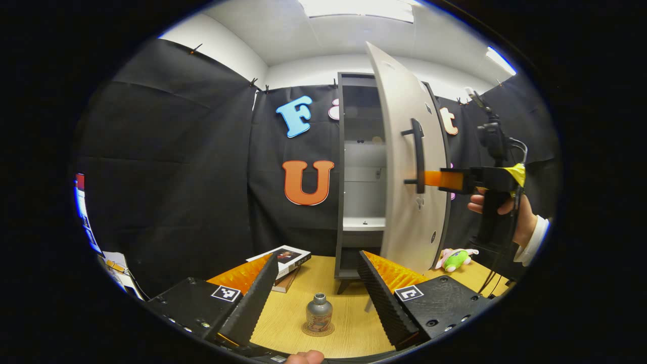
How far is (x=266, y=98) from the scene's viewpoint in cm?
104.4

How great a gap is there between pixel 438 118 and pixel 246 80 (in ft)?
3.975

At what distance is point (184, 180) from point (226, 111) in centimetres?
52.3

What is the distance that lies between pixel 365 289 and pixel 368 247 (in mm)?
231

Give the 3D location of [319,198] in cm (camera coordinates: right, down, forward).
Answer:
(-1.5, 10.2, 91.0)

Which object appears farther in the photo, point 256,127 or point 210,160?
point 256,127

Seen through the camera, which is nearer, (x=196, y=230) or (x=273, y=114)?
(x=196, y=230)

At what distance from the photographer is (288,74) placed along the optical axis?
1.467 m

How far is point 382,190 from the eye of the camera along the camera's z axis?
0.711 metres

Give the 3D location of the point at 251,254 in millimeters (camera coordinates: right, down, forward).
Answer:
(-470, 533, 905)

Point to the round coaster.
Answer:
[318, 334]

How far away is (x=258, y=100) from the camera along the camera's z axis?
102.4 cm

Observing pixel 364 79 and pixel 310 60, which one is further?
pixel 310 60

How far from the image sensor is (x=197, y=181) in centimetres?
65.7

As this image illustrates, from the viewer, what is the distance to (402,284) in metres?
0.079

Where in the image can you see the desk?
[349, 323]

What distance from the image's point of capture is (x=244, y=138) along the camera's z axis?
0.911 m

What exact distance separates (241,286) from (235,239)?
3.063ft

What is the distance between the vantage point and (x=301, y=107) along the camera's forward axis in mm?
1018
